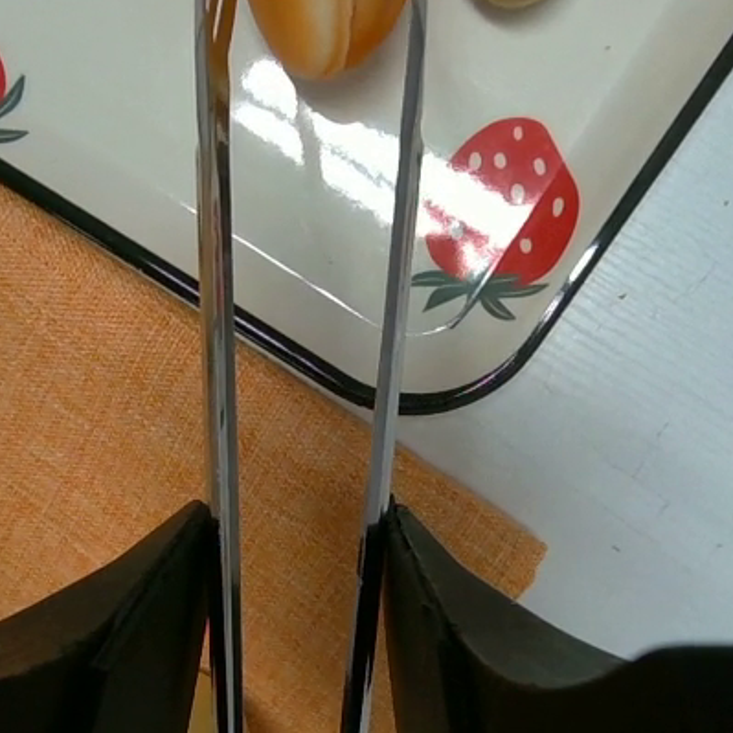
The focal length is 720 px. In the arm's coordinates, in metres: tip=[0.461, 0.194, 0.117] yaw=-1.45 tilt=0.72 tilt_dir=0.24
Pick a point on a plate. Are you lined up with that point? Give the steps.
Plate: pixel (561, 101)
Spot straight below the gripper: (335, 447)
Gap right in the picture: about 0.065 m
Gap up in the picture: about 0.105 m
Picture right, in the arm's axes = (cos(yaw), sin(yaw)) = (cos(-1.45), sin(-1.45)) = (0.121, -0.993)
Picture up, in the arm's axes = (-sin(yaw), cos(yaw)) = (0.993, 0.121)
Move = gap right * picture right + gap up * picture up = 0.065 * (0.121, -0.993) + 0.105 * (0.993, 0.121) = (0.112, -0.052) m
Target = tip + move = (0.461, 0.194) + (0.112, -0.052) = (0.573, 0.142) m
Length of the move = sqrt(0.112^2 + (-0.052)^2) = 0.123 m
Lined up (within 0.02 m)? 0.123 >= 0.02, so no
